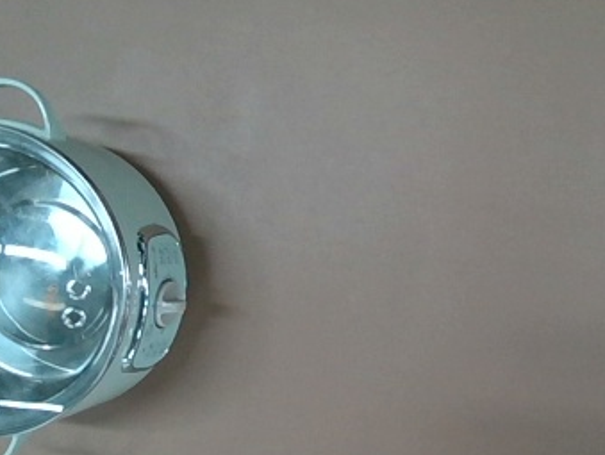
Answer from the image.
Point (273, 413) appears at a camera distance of 65.5 cm.
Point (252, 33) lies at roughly 66.5 cm from the camera.
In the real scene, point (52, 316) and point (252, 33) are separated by 31.0 cm, point to point.
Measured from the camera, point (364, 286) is 64.1 cm away.
